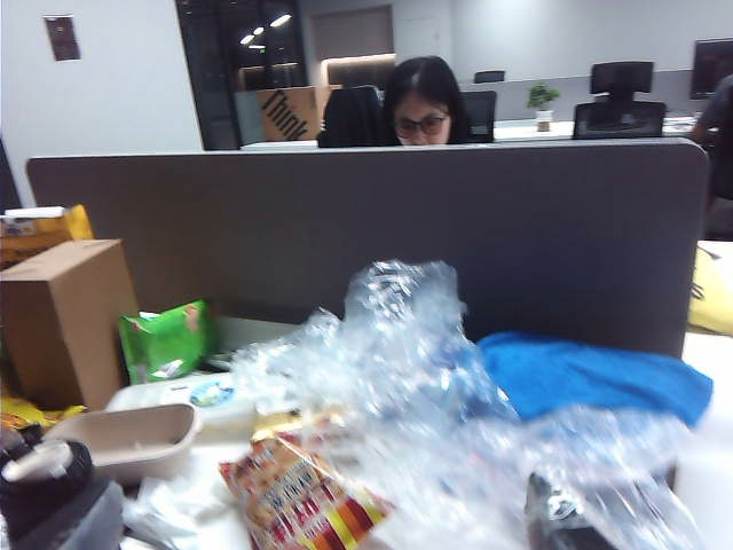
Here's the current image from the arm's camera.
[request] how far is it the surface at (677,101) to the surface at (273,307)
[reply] 3489 mm
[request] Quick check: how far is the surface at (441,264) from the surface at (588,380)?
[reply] 222 mm
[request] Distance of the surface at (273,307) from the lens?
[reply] 920 mm
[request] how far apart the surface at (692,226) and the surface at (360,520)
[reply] 517 mm
